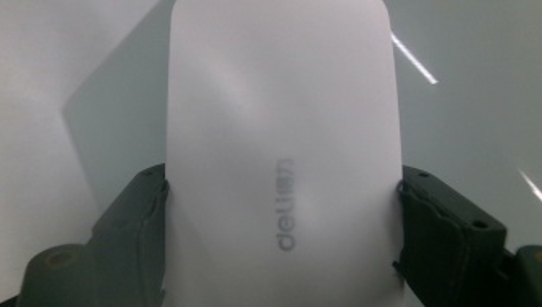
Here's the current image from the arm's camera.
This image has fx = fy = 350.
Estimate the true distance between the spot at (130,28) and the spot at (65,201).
Around 6.1 inches.

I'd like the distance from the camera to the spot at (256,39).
Around 3.7 inches.

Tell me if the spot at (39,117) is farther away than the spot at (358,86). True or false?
true

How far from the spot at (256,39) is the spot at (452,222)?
About 2.5 inches apart.

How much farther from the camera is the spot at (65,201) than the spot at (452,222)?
The spot at (65,201) is 3.4 inches farther back.

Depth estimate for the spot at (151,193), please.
Looks like 3.1 inches.

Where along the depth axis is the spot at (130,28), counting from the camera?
Somewhere near 10.2 inches.

